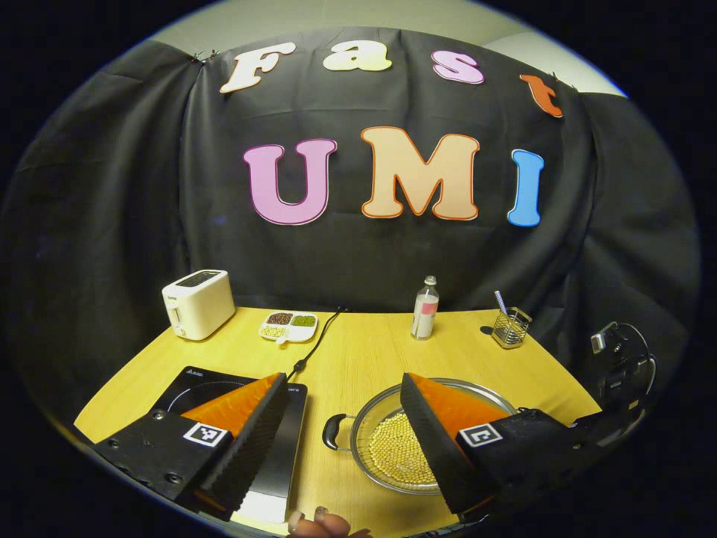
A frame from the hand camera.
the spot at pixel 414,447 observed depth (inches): 9.8
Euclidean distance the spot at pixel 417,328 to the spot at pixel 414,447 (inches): 14.5
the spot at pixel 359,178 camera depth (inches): 25.2
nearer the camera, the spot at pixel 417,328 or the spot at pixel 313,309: spot at pixel 417,328
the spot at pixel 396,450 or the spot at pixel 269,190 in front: spot at pixel 396,450
